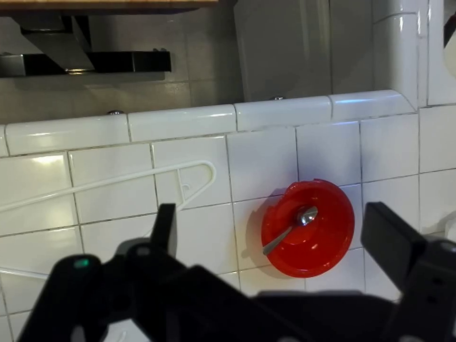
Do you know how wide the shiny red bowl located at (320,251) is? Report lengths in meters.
My estimate is 0.152 m.
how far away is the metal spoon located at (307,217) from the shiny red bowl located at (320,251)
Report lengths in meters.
0.057 m or so.
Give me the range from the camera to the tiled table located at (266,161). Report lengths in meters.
The camera is 0.523 m from the tiled table located at (266,161).
